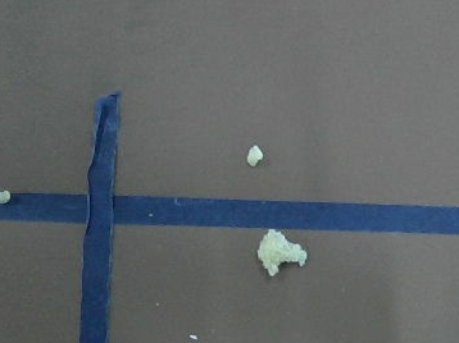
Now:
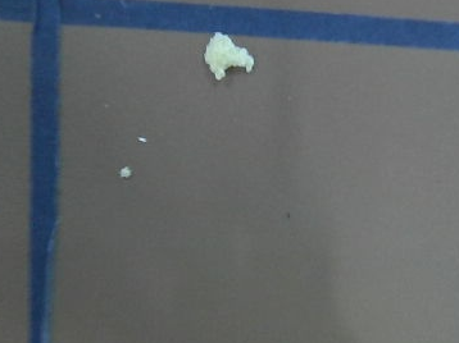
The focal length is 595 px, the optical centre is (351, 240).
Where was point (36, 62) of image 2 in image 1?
[87, 262]
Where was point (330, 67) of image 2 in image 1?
[383, 257]
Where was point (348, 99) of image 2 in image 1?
[402, 288]
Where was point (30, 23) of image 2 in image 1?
[82, 224]
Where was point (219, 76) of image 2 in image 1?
[273, 272]
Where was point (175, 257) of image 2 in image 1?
out of view
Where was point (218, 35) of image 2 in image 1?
[271, 232]
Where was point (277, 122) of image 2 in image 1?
[331, 314]
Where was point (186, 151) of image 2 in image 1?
out of view
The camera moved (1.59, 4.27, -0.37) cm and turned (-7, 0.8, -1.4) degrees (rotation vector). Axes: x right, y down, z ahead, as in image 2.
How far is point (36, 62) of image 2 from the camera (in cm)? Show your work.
Match in image 1: (87, 262)
Lens distortion: small
Without the rotation = (87, 262) rotated by (7, -0.8, 1.4) degrees = (76, 182)
Shift in y = 182 - 62 = 120 px
Pixels from centre = 182 - 240 = -58 px
Depth = (focal length * move down - pixels from centre * move ahead) / shift = (595 * 4.27 - (-58) * (-0.37)) / 120 = (2540.65 - 21.46) / 120 = 2519.19 / 120 = 21.0 cm
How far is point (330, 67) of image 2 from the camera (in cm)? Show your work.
Match in image 1: (383, 257)
Lens distortion: small
Without the rotation = (383, 257) rotated by (7, -0.8, 1.4) degrees = (375, 185)
Shift in y = 185 - 67 = 118 px
Pixels from centre = 185 - 240 = -55 px
Depth = (focal length * move down - pixels from centre * move ahead) / shift = (595 * 4.27 - (-55) * (-0.37)) / 118 = (2540.65 - 20.35) / 118 = 2520.3 / 118 = 21.4 cm
